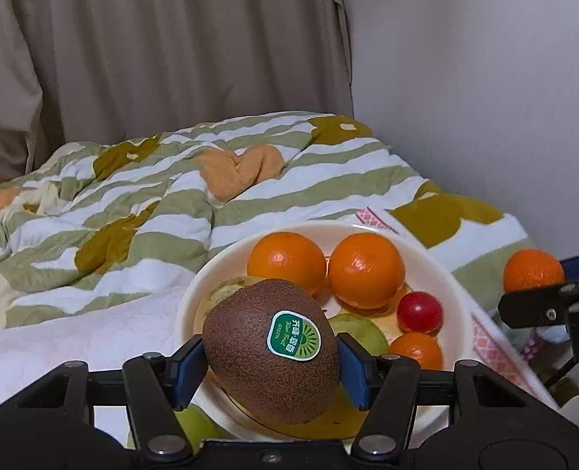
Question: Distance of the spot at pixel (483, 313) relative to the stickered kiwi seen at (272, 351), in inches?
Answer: They're about 7.9 in apart.

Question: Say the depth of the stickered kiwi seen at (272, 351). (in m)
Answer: Depth: 0.121 m.

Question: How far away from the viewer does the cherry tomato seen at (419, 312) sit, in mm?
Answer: Looks like 227 mm.

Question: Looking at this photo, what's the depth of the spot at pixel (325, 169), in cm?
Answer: Looks like 82.0 cm.

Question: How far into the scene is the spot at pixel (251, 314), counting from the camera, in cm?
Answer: It's 12.9 cm away.

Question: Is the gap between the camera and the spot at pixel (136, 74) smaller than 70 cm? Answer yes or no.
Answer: No.

